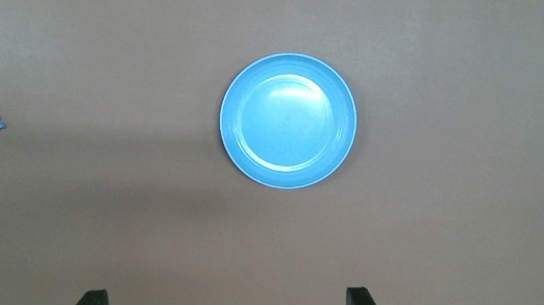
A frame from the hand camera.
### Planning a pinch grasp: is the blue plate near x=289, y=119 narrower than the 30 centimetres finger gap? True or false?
true

